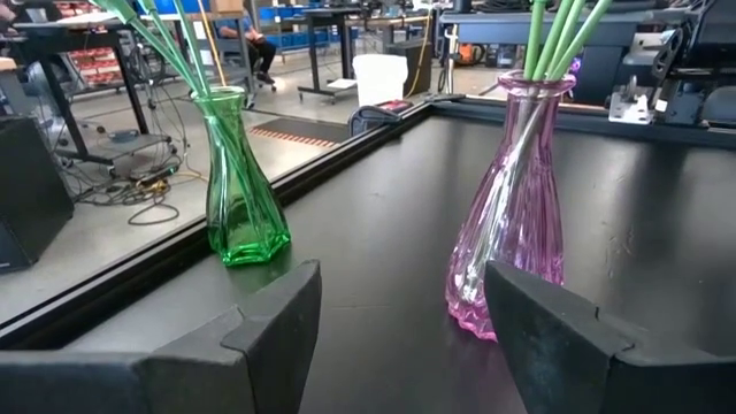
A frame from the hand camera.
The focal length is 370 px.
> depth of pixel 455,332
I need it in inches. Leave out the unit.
9.0
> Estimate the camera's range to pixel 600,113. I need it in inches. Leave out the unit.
22.5
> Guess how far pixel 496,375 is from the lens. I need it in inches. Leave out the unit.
7.9
